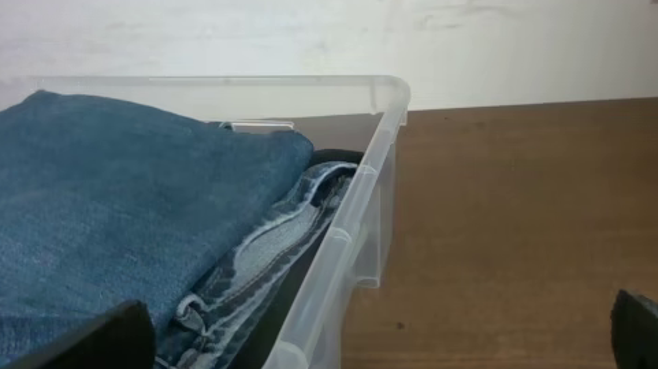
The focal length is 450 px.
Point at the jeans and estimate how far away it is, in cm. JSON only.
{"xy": [223, 306], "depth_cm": 20.5}
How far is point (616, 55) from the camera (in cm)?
57.2
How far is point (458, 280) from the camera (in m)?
0.341
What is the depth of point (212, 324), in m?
0.200
